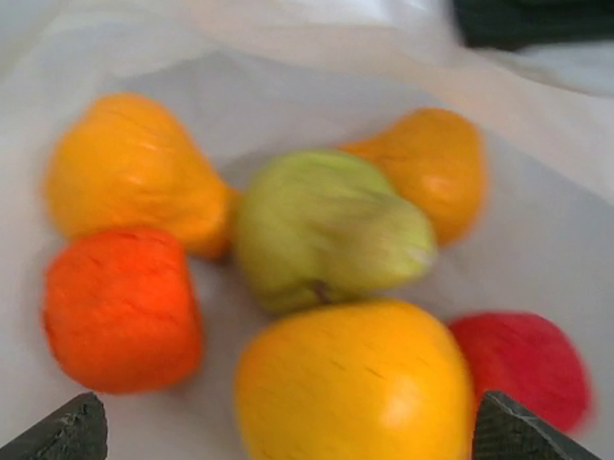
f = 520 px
Question: Is the camera closer to the spot at (348, 359) than to the spot at (353, 202)? Answer yes or no.
Answer: Yes.

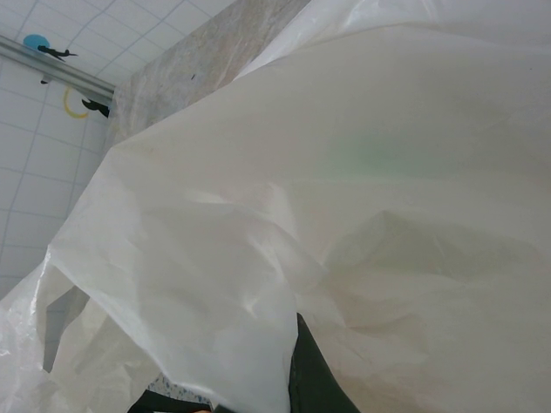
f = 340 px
Question: Is the camera closer to the spot at (67, 194) than to the spot at (520, 144)? Answer yes or no.
Answer: No.

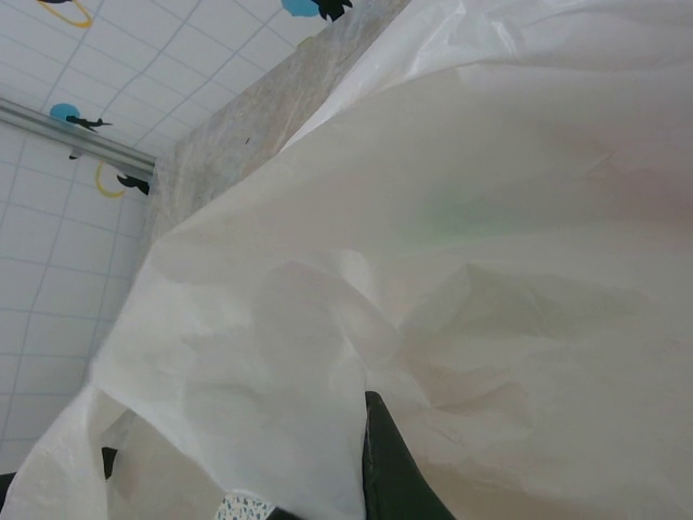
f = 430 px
Question: Is the camera closer to the spot at (48, 128) than to the spot at (104, 25)? Answer yes or no.
Answer: No.

